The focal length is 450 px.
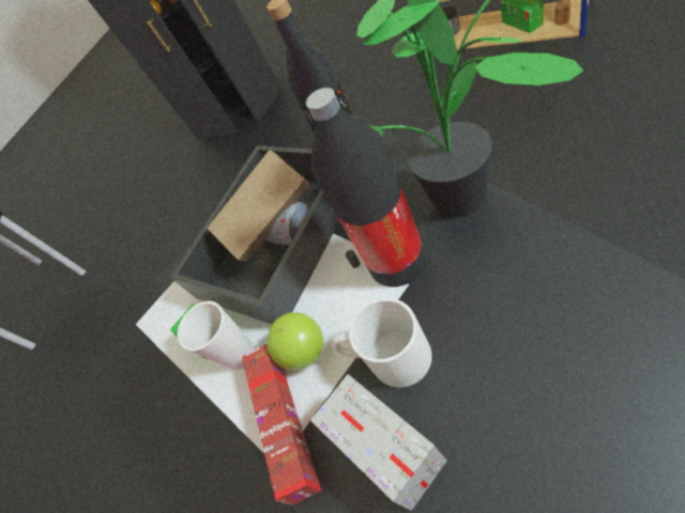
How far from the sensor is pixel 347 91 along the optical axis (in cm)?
213.8

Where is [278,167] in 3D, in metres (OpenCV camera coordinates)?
(-0.102, -0.142, 0.715)

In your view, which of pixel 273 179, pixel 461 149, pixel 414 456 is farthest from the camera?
pixel 273 179

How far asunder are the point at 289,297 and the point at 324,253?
10.3cm

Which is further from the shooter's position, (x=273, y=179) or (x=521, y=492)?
(x=273, y=179)

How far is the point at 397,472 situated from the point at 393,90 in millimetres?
1842

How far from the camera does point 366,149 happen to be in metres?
0.48

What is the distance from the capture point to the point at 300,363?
1.980 feet

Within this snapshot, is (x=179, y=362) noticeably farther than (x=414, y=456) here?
Yes

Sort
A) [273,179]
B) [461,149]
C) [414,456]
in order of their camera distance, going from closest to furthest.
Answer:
1. [414,456]
2. [461,149]
3. [273,179]

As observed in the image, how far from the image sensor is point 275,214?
27.88 inches

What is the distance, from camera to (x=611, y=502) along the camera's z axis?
0.45m

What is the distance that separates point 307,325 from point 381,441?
0.19 metres

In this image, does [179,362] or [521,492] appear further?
[179,362]

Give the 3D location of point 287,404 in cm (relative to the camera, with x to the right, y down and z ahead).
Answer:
(-7.3, 19.4, 59.2)

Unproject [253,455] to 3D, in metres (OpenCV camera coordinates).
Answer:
(-0.263, 0.583, 1.313)

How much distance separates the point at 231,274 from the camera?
31.28 inches

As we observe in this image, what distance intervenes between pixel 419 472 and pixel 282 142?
1.83 meters

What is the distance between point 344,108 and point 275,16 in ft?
0.60

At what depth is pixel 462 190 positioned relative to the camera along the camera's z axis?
63.4 cm

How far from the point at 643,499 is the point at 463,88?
1.566 feet

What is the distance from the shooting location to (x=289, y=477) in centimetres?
52.2

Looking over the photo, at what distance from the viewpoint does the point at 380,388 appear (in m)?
0.59
